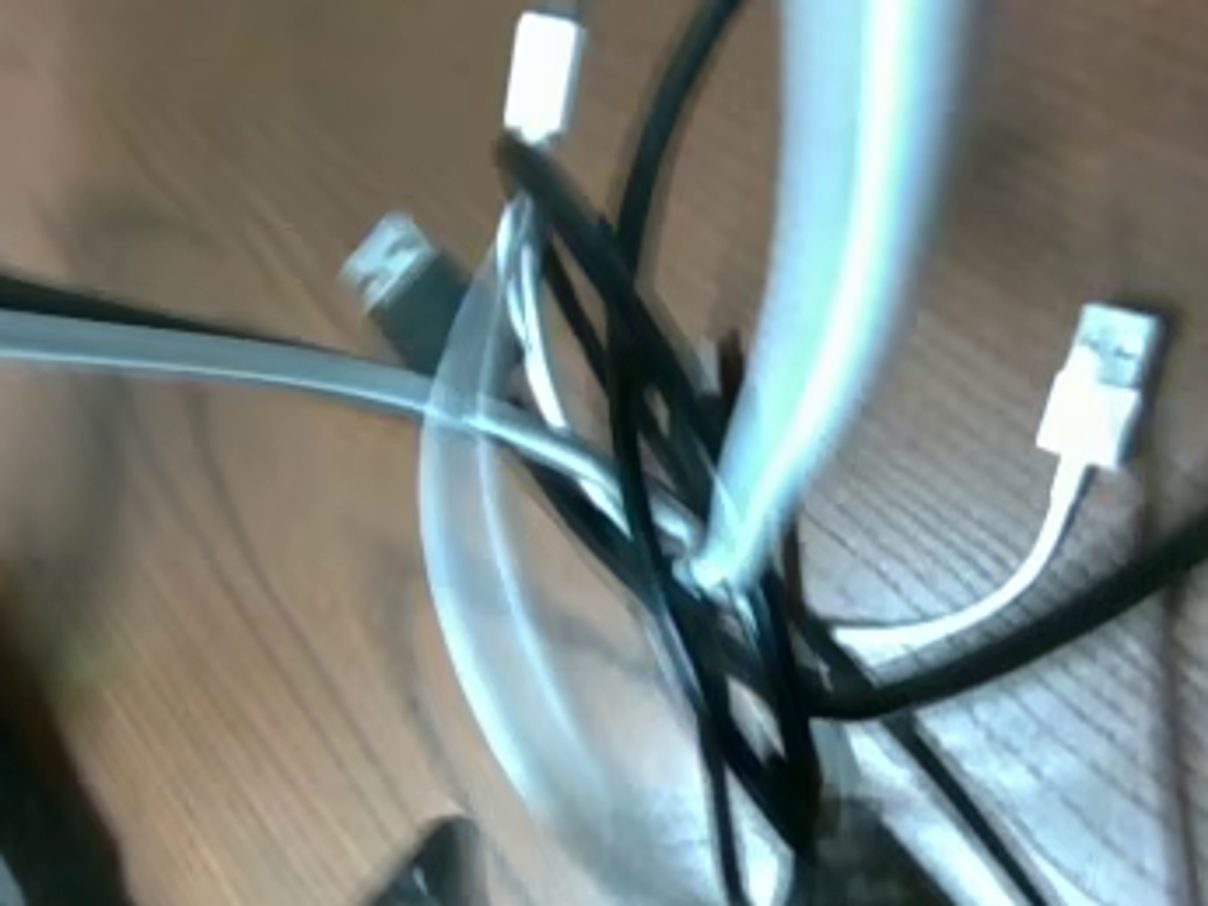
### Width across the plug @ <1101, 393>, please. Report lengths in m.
0.015 m.

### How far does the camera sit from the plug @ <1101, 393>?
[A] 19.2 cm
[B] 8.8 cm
A

